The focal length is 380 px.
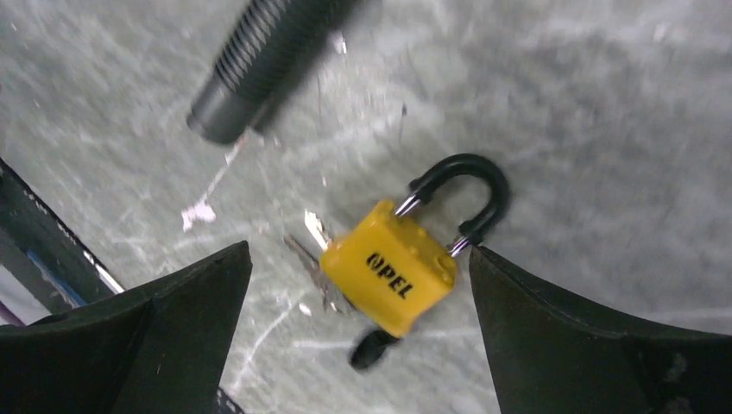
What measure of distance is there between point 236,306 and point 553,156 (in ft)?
0.41

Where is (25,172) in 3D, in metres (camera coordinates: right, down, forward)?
(-0.258, -0.025, 0.275)

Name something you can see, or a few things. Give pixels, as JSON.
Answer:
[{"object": "keys", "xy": [312, 259]}]

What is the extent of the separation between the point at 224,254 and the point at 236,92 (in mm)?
63

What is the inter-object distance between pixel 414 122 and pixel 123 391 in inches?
4.73

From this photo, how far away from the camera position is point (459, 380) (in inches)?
7.47

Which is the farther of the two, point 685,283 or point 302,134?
point 302,134

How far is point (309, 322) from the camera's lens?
0.22 meters

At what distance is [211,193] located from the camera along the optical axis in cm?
20.6

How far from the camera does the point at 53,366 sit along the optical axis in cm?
5.9

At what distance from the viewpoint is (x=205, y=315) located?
111mm

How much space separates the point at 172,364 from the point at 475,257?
4.04 inches

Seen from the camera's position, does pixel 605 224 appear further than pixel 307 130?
No

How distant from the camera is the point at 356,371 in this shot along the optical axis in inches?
8.59

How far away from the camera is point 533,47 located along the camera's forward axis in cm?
12.1

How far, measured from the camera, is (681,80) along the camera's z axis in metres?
0.11

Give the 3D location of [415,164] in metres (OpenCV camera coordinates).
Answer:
(0.017, -0.017, 0.153)

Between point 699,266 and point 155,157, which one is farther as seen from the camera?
point 155,157
